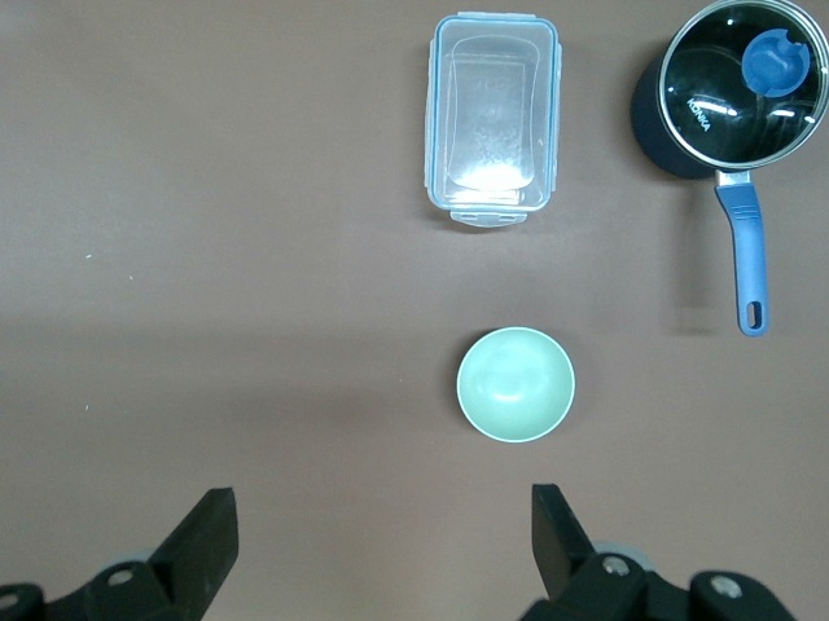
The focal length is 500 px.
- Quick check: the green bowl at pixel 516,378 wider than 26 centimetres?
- no
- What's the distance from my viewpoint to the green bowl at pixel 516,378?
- 61.2 centimetres
